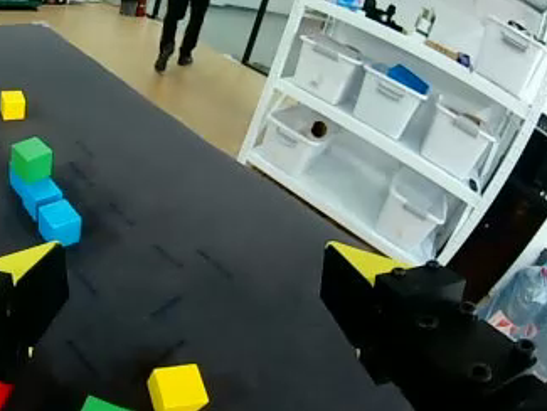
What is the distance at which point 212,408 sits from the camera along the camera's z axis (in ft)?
0.76

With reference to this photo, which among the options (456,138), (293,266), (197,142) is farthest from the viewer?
(456,138)

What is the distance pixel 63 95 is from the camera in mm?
464

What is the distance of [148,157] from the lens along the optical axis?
0.44 meters

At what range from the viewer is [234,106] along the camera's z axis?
2.56m

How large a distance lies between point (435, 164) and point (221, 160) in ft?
3.86

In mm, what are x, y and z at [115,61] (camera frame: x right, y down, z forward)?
(-1219, -1095, 2399)

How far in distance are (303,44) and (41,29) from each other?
1.11m

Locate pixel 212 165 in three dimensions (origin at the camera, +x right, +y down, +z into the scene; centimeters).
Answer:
(-8.3, -5.4, 48.1)

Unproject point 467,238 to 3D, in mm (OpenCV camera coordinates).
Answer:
(922, 203, 1521)

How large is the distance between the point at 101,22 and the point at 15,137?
354.0 cm

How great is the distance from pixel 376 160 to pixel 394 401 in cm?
178.2

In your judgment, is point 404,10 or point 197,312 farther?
point 404,10

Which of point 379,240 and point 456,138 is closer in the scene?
point 456,138

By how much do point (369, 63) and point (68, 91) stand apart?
4.487 ft

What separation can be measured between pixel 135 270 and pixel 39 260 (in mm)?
226

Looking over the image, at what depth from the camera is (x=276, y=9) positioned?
310.6cm

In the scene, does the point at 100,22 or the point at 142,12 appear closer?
the point at 100,22

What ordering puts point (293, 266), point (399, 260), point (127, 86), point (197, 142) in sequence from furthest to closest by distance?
point (399, 260) > point (127, 86) > point (197, 142) > point (293, 266)

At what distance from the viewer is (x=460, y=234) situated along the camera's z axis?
1.41m

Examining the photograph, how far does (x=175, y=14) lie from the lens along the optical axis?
2.40 m

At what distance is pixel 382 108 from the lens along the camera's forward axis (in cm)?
139.1

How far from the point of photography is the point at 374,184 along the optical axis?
1954mm
